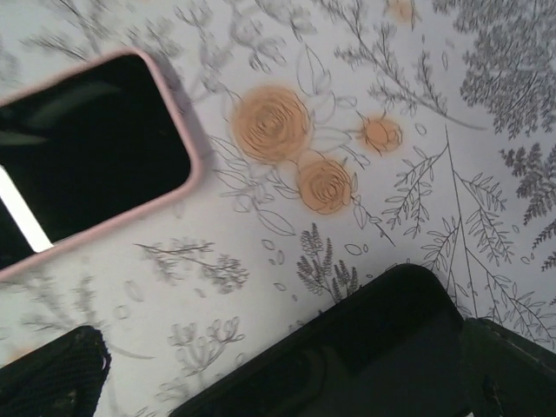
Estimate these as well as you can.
Now determine: the surface at (117, 162) or the surface at (477, 374), which is farther from the camera? Reply in plain English.
From the camera's viewpoint, the farther of the surface at (117, 162) and the surface at (477, 374) is the surface at (117, 162).
camera to the surface at (23, 124) distance pls
I need it in centimeters. Reply in plain English.
The z-distance from the camera to the surface at (23, 124) is 16.9 cm.
Of the surface at (519, 345) and the black phone at (360, 347), which is a longer way from the camera? Reply in plain English.
As for the surface at (519, 345) and the black phone at (360, 347), the farther away is the black phone at (360, 347).
Tell me how far into the scene the surface at (360, 42) sits, measured from the camera. I need it in centimeters. Reply in plain English.
From the viewpoint of this photo, the surface at (360, 42) is 19.2 cm away.
Tell me how far into the scene the surface at (292, 162) sits, measured from the camera. I need it in centimeters. Reply in plain English.
From where the picture was taken, the surface at (292, 162) is about 18.6 cm away.
Estimate depth: the surface at (301, 161). I need it in centimeters. Reply in plain English.
The surface at (301, 161) is at a depth of 18.7 cm.
Any idea how far the black phone at (360, 347) is from the surface at (519, 345), in centimeters? Reply in plain English.
From the black phone at (360, 347) to the surface at (519, 345) it is 11.0 cm.
